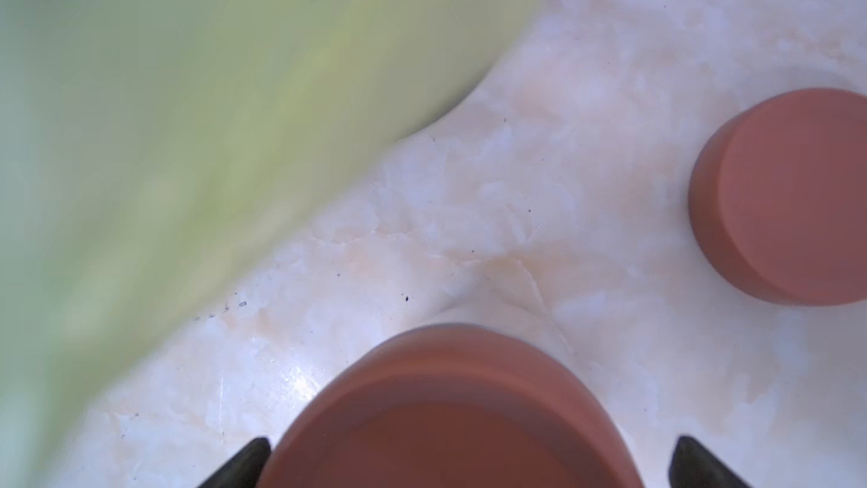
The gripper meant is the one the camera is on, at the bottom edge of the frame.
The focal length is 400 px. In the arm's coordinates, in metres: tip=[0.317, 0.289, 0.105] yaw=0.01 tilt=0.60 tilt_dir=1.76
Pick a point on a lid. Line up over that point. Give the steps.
Lid: at (813, 192)
Where the gripper would land: (473, 468)
Gap right in the image ≈ 0.125 m
Gap up in the image ≈ 0.076 m
Image right, in the arm's axes = (cos(yaw), sin(yaw)) = (cos(0.01), sin(0.01)) = (1.000, 0.010)
Image up, in the arm's axes = (-sin(yaw), cos(yaw)) = (-0.010, 1.000)
Move = gap right × image right + gap up × image up = 0.125 × (1.000, 0.010) + 0.076 × (-0.010, 1.000) = (0.124, 0.077) m
Target = tip + move = (0.317, 0.289) + (0.124, 0.077) = (0.441, 0.366) m
Length of the move = √(0.124² + 0.077²) = 0.146 m
Already lined up (within 0.02 m)? 0.146 ≥ 0.02, so no
